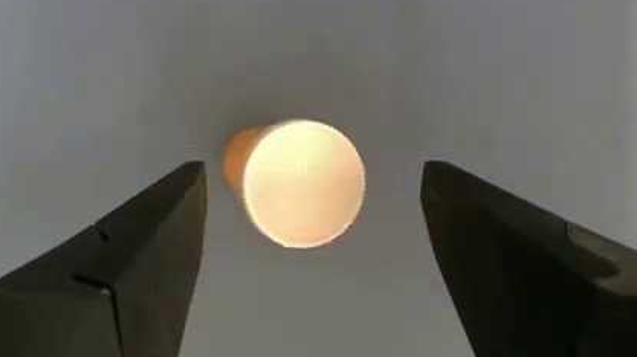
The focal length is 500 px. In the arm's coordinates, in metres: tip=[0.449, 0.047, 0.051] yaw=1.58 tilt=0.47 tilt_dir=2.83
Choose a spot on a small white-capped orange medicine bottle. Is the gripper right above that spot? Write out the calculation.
Small white-capped orange medicine bottle: pixel (295, 182)
Spot straight below the gripper: (328, 190)
Error right in the image ≈ -0.009 m
Error up in the image ≈ 0.002 m
Image right, in the arm's axes = (cos(yaw), sin(yaw)) = (cos(1.58), sin(1.58)) = (-0.009, 1.000)
Image up, in the arm's axes = (-sin(yaw), cos(yaw)) = (-1.000, -0.009)
Move = error right * image right + error up * image up = -0.009 * (-0.009, 1.000) + 0.002 * (-1.000, -0.009) = (-0.002, -0.009) m
Goal = tip + move = (0.449, 0.047) + (-0.002, -0.009) = (0.447, 0.038) m
Length of the move = sqrt((-0.002)^2 + (-0.009)^2) = 0.009 m
Lined up (within 0.02 m)? 0.009 < 0.02, so yes
